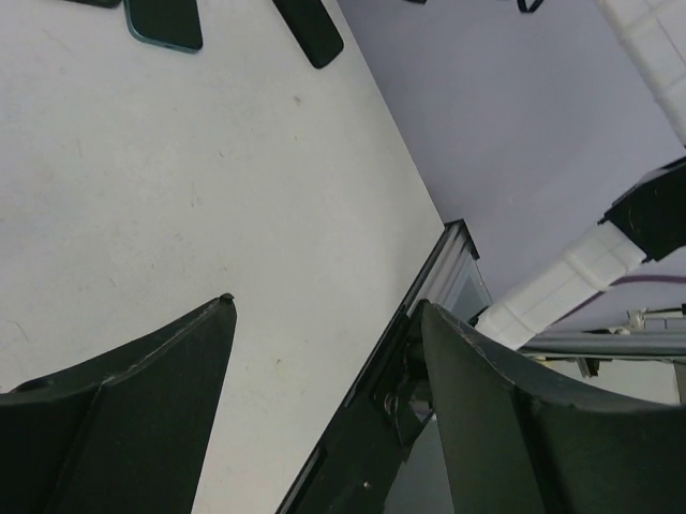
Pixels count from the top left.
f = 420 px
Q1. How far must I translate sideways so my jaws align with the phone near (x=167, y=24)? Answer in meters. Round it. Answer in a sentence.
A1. Measured left/right from the fingertips, the phone near (x=167, y=24) sits 0.16 meters left.

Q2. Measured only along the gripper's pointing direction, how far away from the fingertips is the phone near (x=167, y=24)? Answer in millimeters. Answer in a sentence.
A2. Counting only the direction the gripper points, the phone near (x=167, y=24) is ahead of the jaw tips by 339 millimeters.

